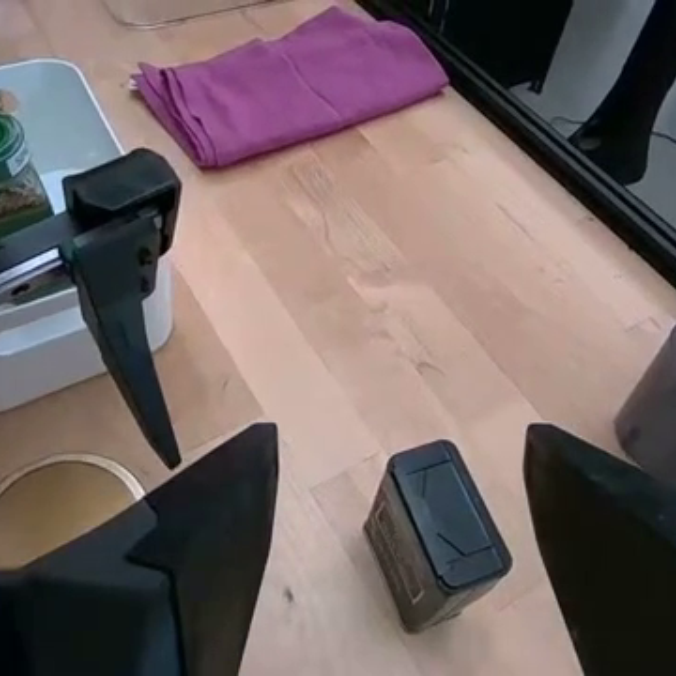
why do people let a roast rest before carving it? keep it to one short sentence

resting helps the meat hold on to its juices when it's cut.

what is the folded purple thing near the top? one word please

cloth

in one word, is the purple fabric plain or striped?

plain

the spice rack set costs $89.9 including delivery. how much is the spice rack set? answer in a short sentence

the spice rack set costs $89.9.

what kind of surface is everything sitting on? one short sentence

everything is sitting on a light wooden tabletop.

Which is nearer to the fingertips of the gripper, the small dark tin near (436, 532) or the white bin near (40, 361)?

the small dark tin

